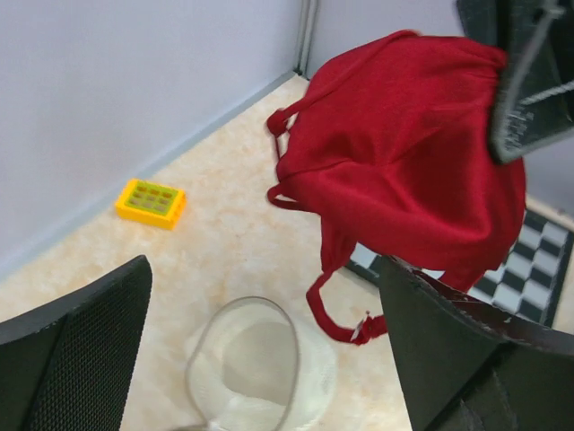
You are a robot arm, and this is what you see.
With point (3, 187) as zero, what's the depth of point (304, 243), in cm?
It's 14.3 cm deeper.
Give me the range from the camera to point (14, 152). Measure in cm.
Around 49.2 cm.
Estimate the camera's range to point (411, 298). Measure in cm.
I'd estimate 11.9 cm.
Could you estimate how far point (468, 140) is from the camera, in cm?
I'd estimate 18.1 cm.
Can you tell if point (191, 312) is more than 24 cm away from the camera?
Yes
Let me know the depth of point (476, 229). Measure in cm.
17.4 cm from the camera.
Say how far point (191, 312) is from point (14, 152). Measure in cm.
Somewhere around 32.3 cm.
